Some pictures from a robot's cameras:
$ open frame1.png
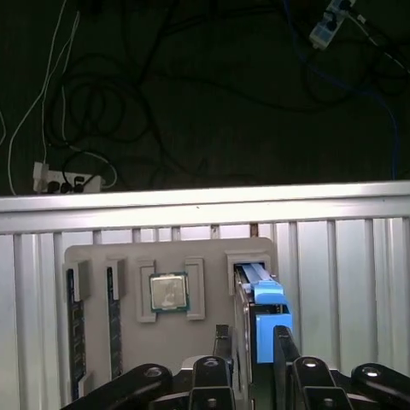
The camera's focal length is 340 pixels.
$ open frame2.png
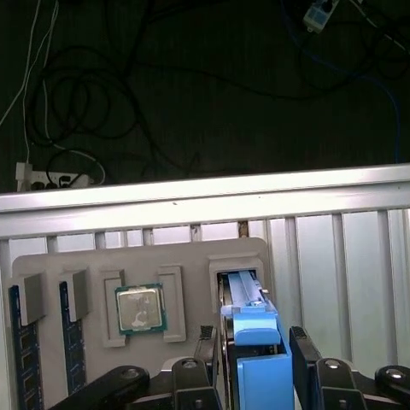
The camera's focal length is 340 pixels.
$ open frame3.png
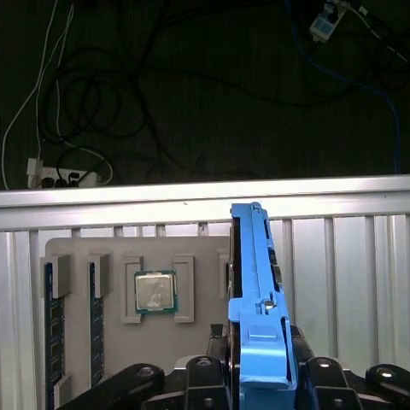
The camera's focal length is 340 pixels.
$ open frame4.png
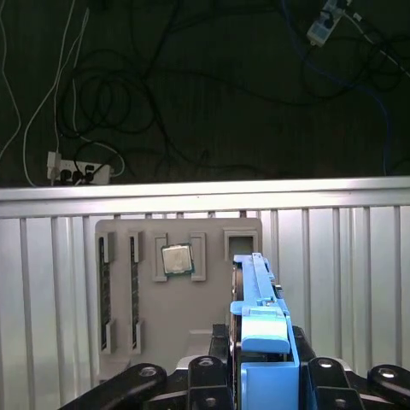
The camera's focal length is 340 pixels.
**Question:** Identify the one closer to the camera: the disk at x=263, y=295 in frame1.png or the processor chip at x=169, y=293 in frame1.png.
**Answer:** the disk

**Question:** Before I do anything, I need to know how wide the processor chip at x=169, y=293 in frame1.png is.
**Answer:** 1.4 in

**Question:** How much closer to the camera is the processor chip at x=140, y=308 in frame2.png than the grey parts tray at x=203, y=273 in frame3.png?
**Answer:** 2.0 in

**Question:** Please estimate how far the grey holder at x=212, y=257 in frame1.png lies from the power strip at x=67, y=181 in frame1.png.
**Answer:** 39.0 in

